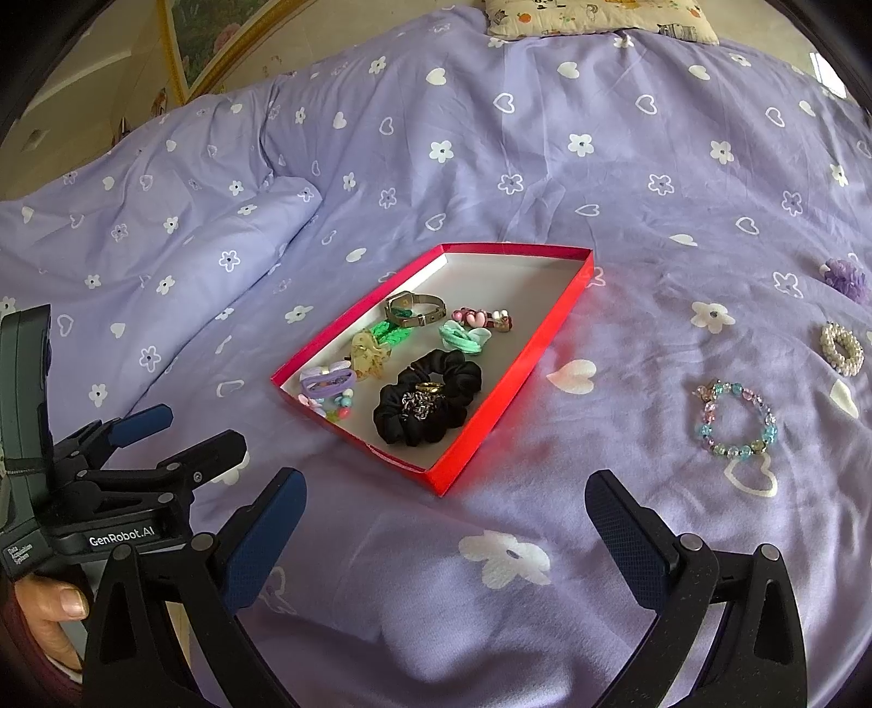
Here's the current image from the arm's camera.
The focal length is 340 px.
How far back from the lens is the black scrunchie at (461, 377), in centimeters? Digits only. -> 23.2
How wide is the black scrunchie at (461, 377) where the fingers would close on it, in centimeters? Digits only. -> 8.3
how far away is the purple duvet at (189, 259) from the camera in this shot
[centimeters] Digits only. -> 48.7
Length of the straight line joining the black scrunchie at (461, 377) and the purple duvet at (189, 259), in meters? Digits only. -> 0.609
